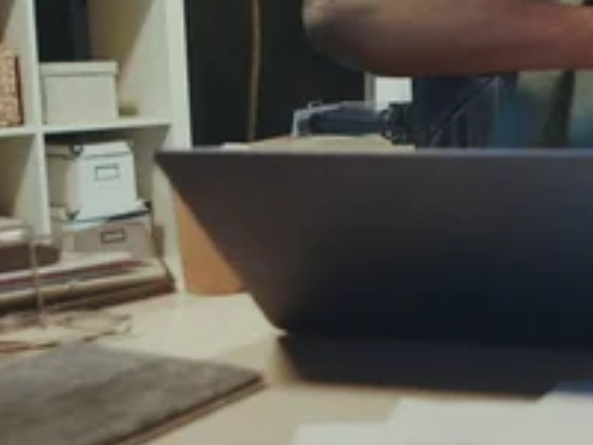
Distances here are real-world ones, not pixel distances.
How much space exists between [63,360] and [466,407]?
326mm

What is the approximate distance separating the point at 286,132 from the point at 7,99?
4.85 feet

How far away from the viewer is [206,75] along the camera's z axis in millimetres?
4126

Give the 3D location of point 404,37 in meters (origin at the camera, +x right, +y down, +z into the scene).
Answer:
(0.17, -0.29, 1.79)

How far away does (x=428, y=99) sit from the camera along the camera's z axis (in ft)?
6.47

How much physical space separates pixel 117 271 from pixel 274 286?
0.31 m

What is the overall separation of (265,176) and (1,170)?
8.47 feet

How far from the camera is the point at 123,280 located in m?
1.20

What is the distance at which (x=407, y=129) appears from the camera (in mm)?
2706

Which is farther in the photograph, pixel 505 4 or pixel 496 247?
pixel 505 4

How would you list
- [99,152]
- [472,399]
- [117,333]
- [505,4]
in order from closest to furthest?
1. [472,399]
2. [117,333]
3. [505,4]
4. [99,152]

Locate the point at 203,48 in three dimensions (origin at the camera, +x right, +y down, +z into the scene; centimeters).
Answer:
(-31, -60, 410)

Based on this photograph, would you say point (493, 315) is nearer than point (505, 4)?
Yes

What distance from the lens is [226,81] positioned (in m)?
4.19

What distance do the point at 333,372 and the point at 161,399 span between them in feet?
0.46

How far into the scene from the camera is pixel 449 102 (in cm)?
194

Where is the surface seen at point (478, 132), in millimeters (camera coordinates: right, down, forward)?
(319, -159, 2003)

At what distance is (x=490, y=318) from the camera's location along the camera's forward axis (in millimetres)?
894

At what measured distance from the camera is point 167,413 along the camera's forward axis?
779 mm

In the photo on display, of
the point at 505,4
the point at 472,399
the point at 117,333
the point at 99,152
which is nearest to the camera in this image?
the point at 472,399

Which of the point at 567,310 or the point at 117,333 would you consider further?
the point at 117,333

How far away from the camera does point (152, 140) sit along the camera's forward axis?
11.7 feet

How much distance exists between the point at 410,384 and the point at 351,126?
249cm
